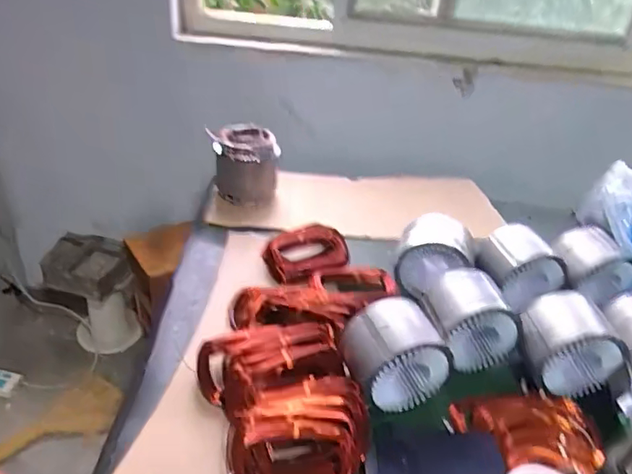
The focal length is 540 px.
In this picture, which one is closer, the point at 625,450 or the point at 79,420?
the point at 625,450

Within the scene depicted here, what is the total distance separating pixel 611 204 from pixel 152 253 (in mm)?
1227

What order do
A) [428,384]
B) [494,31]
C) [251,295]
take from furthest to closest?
[494,31]
[251,295]
[428,384]

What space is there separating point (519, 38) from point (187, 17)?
0.987m

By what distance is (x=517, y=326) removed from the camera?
37.58 inches

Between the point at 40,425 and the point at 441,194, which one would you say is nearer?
the point at 441,194

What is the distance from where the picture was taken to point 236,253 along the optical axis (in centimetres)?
123.2

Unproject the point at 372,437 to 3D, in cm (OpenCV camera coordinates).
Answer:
(8.7, 31.0, 84.1)

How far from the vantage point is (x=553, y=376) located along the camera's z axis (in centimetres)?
93.7

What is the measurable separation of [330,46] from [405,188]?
0.489 metres

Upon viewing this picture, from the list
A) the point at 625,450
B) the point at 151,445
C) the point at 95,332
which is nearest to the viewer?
the point at 625,450

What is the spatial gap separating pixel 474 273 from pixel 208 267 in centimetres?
52.9

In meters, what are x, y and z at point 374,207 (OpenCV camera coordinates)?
(0.155, -0.079, 1.427)

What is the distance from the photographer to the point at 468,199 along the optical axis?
146.3cm

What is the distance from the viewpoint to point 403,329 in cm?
82.9

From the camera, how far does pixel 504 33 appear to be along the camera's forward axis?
165.0 cm

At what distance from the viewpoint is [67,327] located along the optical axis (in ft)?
6.585

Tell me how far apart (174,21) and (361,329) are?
1119mm

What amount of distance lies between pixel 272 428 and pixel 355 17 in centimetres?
117.4

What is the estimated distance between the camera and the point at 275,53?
62.73 inches

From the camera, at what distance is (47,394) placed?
1.778 metres

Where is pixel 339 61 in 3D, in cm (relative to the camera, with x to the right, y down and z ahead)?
(6.9, -51.5, 159.2)

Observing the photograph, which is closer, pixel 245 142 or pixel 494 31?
pixel 245 142
